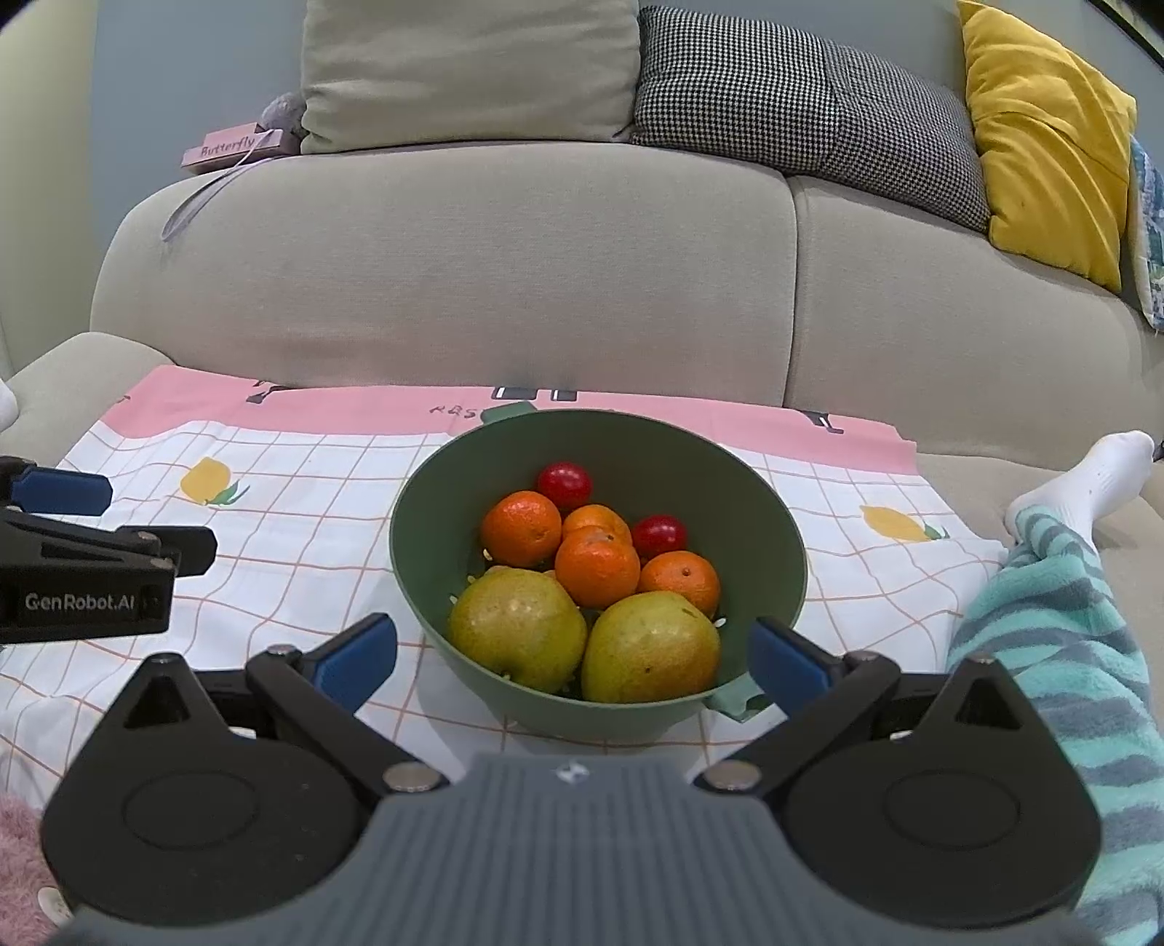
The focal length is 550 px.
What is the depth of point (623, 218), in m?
0.520
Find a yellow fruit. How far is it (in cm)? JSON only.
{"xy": [652, 648], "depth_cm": 23.1}
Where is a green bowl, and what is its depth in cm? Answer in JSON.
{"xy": [644, 464], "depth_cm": 33.5}
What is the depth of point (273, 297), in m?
0.540
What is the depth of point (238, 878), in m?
0.035
